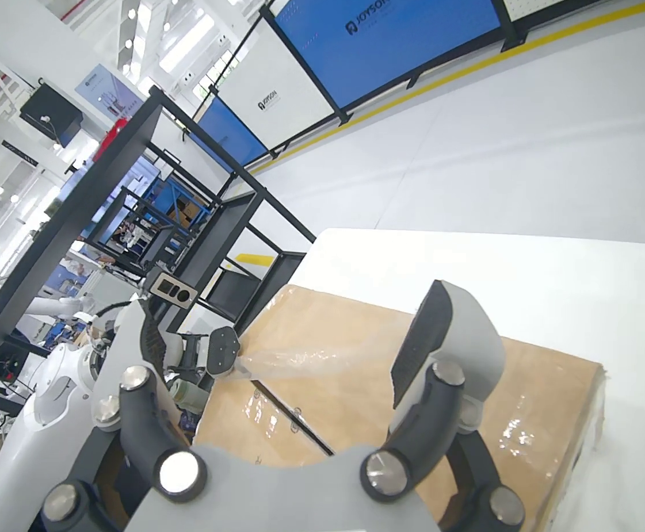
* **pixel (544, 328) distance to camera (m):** 0.31
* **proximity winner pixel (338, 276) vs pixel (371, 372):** pixel (371, 372)
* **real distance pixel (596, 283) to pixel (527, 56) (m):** 2.00
